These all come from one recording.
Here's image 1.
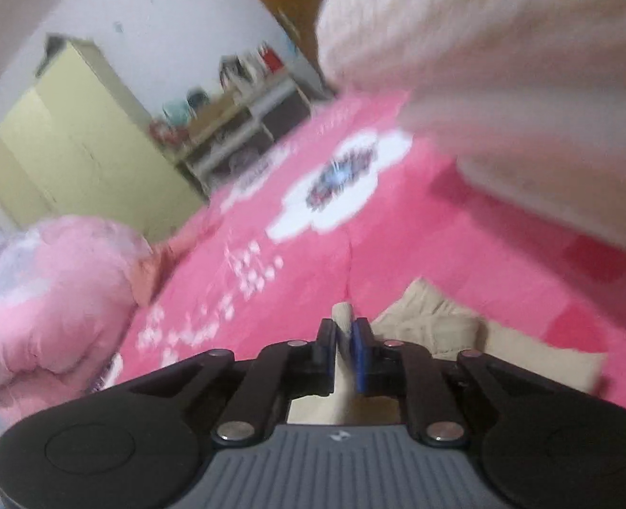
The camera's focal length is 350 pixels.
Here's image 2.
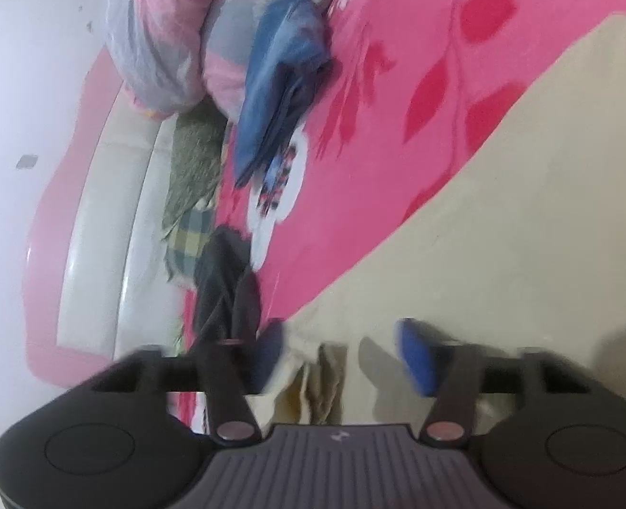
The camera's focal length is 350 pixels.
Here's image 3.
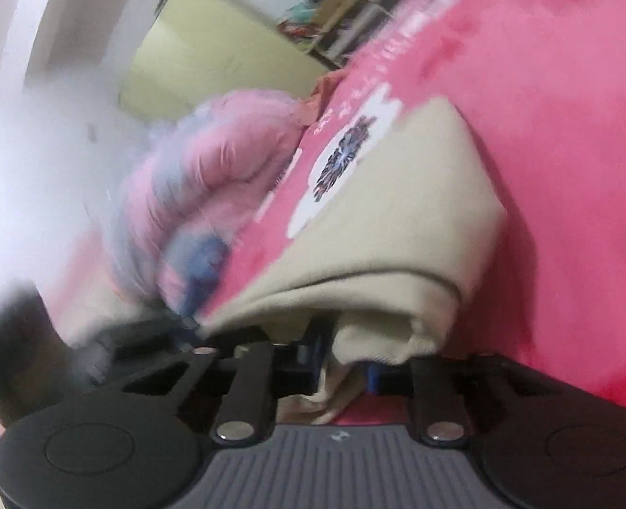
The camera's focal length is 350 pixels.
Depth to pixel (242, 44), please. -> 198.1 cm.
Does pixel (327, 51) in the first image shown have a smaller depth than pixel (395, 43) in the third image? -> Yes.
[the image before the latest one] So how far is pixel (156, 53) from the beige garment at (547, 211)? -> 73.7 cm.
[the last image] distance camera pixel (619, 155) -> 9.1 cm.
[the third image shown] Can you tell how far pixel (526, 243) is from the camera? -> 12.0 cm.
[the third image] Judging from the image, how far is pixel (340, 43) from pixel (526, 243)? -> 225.6 cm.
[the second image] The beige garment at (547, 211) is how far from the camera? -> 11.9 cm.
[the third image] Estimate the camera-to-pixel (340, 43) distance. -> 195.1 cm.
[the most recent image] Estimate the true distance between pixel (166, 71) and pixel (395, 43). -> 206.7 cm.
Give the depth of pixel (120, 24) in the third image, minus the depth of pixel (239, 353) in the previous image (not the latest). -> 211.3 cm.
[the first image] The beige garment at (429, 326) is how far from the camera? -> 18.9 cm.
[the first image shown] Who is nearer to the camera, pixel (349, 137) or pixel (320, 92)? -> Pixel (349, 137).
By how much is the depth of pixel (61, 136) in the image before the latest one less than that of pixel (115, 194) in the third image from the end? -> 88.8 cm.
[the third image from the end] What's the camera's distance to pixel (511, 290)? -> 18.7 cm.
